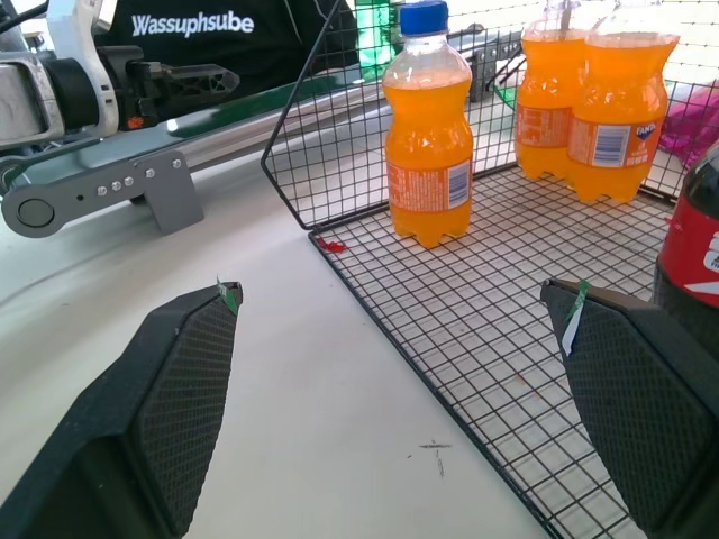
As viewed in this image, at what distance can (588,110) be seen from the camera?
0.32 m

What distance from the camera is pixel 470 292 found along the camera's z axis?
11.33 inches

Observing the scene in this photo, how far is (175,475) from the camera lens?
65 mm

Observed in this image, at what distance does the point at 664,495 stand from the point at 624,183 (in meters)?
0.33

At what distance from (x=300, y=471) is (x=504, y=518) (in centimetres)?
8.9

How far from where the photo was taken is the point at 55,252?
40.2 cm

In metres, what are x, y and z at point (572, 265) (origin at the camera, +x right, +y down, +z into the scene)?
(0.145, -0.002, 0.295)

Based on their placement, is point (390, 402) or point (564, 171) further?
point (564, 171)

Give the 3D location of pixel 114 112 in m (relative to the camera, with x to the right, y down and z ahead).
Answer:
(-0.186, -0.120, 0.340)

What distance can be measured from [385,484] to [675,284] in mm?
145

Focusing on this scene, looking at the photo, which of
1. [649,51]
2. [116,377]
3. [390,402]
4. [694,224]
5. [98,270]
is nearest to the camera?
[116,377]

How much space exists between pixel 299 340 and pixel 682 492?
225mm

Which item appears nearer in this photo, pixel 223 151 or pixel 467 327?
pixel 467 327

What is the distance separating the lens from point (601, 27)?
301mm

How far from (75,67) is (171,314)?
0.33 meters

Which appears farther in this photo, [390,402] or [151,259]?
[151,259]

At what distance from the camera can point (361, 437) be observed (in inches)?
8.35

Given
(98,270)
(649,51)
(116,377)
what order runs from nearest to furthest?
(116,377) < (649,51) < (98,270)

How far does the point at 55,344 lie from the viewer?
29.6 cm

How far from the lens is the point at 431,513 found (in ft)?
0.59

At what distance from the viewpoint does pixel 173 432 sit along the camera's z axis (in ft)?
0.21

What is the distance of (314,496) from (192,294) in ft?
0.46

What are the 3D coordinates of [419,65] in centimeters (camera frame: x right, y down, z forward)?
(4.0, -12.3, 26.9)
